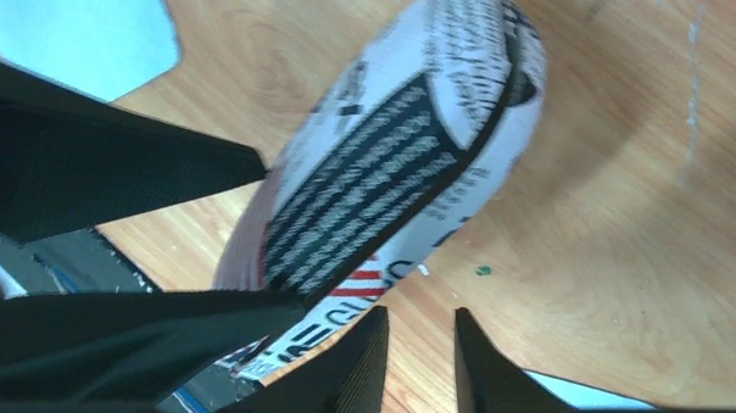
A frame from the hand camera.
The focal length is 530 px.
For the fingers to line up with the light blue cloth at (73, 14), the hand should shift 6 inches left.
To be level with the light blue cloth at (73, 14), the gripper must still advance 6 inches.
